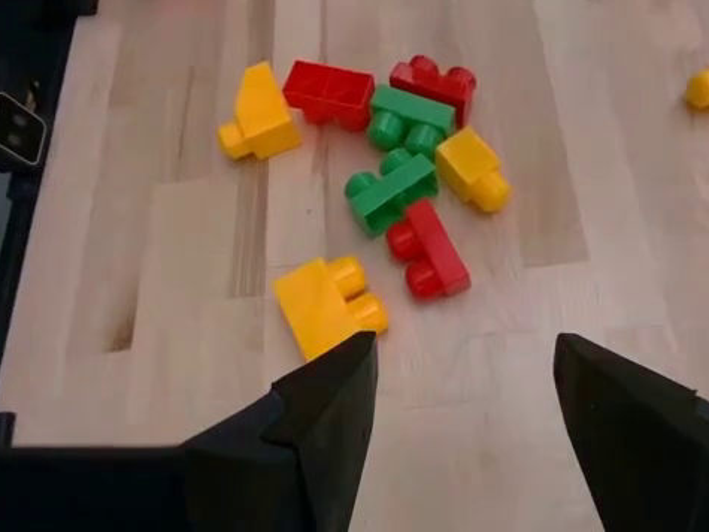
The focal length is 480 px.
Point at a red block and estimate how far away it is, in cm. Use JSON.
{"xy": [418, 241], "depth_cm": 33.0}
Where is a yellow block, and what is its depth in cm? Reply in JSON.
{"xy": [263, 135], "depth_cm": 36.1}
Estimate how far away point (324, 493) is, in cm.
6.8
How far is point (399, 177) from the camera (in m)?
0.338
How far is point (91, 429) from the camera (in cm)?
31.6
